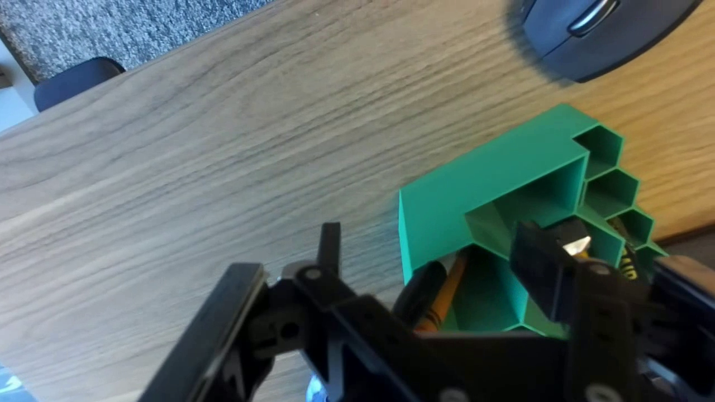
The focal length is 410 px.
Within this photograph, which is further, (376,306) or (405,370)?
(376,306)

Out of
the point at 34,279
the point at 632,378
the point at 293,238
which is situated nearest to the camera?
the point at 632,378

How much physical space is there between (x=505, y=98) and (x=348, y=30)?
9.4cm

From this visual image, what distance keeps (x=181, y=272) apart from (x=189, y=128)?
0.360 ft

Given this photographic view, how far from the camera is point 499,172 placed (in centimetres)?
20.5

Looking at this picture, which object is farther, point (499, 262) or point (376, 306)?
point (499, 262)

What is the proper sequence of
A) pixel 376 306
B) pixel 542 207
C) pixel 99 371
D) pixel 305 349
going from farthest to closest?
pixel 99 371 > pixel 542 207 > pixel 305 349 > pixel 376 306

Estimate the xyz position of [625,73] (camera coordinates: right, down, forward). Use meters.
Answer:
(0.144, -0.068, 0.220)

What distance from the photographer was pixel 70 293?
0.31 meters

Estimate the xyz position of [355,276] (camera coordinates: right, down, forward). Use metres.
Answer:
(-0.001, 0.053, 0.286)

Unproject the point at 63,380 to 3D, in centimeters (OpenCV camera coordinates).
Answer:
(-25.3, 15.5, 35.4)

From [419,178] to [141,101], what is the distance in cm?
17.3

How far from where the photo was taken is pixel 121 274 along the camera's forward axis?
300 mm

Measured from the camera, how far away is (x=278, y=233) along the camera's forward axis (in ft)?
0.91

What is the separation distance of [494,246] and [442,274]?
0.084 feet

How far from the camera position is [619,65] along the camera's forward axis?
19.8 cm

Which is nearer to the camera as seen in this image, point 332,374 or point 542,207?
point 332,374

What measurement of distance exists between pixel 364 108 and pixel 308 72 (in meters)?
0.04

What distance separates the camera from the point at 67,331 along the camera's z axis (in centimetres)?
32.9

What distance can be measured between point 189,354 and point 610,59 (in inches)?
8.48

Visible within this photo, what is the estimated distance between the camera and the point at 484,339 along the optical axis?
9.5 centimetres

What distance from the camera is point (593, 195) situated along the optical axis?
222mm

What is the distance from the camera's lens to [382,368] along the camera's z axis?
0.254 feet
